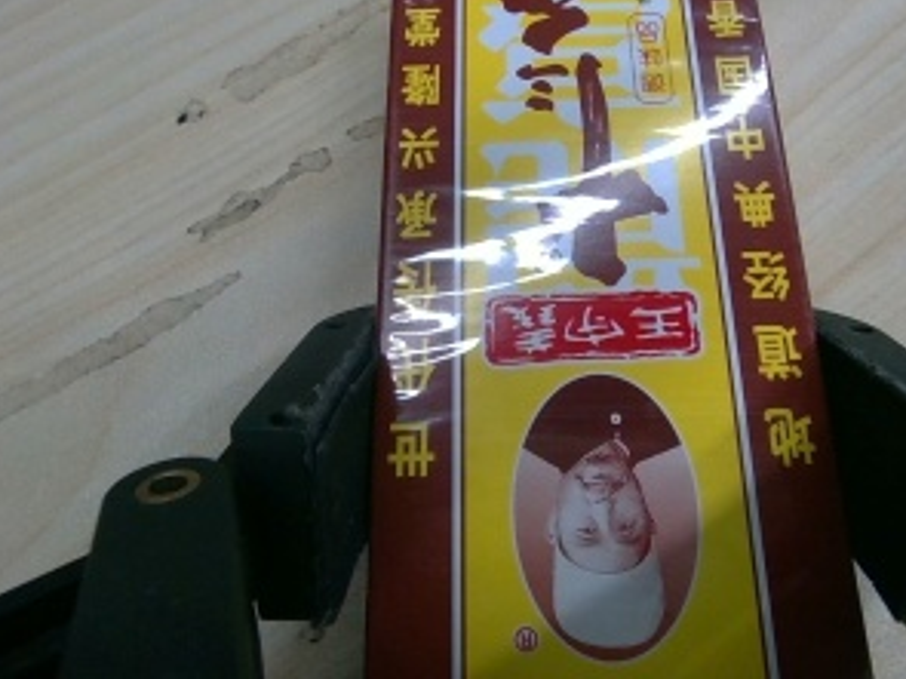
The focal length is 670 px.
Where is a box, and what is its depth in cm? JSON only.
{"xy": [606, 542], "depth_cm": 7.1}
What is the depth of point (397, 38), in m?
0.093
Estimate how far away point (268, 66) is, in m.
0.132
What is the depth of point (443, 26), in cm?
9.3
